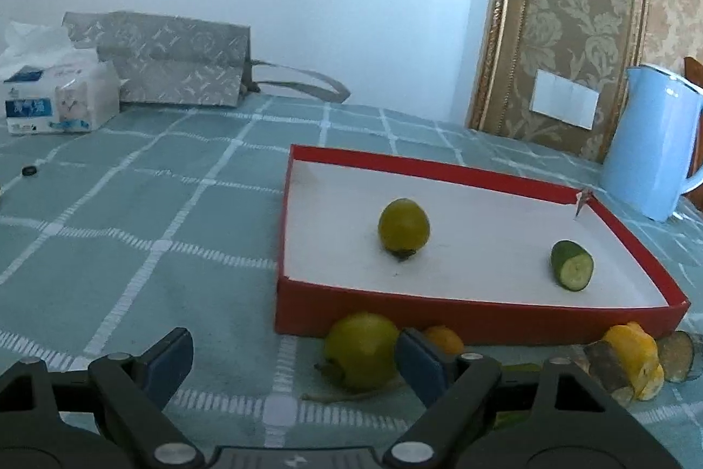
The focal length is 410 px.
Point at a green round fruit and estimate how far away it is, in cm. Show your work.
Pixel: (403, 224)
Opposite edges: (383, 248), (422, 208)
Apparent size = √((422 − 383)² + (248 − 208)²) = 56 px
True size ≈ 3.7 cm
Distance = focal length × true size / apparent size = 410 × 3.7 / 56 = 27.1 cm
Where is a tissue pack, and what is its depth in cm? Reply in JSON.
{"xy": [59, 100], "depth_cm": 38.9}
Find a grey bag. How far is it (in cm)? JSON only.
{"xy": [175, 62], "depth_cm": 50.6}
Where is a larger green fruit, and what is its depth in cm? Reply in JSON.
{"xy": [361, 357], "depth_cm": 15.8}
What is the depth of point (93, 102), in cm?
40.6
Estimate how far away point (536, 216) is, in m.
0.343
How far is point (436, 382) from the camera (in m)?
0.103
